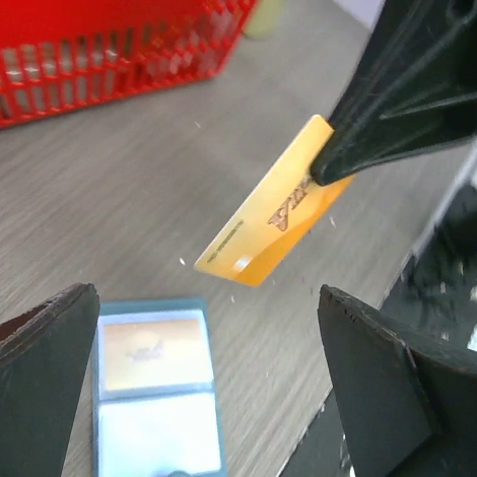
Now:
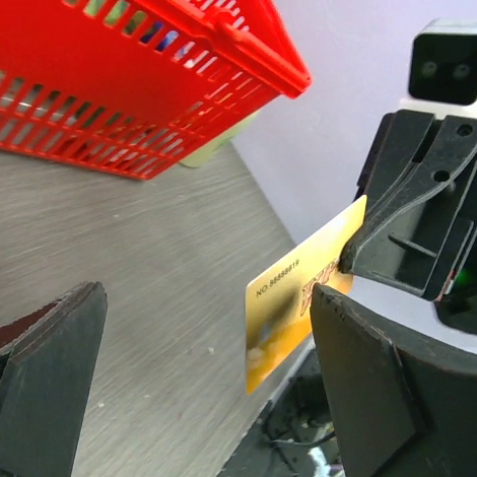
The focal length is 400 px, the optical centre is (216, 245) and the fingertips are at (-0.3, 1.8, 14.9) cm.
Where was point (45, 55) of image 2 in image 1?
[49, 9]
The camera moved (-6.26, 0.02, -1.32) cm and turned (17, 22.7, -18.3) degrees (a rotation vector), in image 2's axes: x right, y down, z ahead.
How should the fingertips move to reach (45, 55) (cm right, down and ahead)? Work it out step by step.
Match in image 1: (49, 9)
Lens distortion: small
With the camera's turn undone = (49, 9) rotated by (-17, -22.7, 18.3) degrees = (-55, 48)
Shift in x = -55 - 45 = -100 px
Pixels from centre = -55 - 216 = -271 px
Depth = (focal length · move right - pixels from centre · move ahead) / shift = (400 · (-6.26) - (-271) · (-1.32)) / (-100) = (-2504 - 357.72) / (-100) = -2861.72 / (-100) = 28.6 cm
Right of the camera ≈ -12.4 cm
Down from the camera ≈ -13.8 cm
From the fingertips = (right, down, depth) - fingertips = (-12.4, -13.8, 28.6) - (-0.3, 1.8, 14.9) = (-12.1, -15.6, 13.7) cm
Between the fingers? no
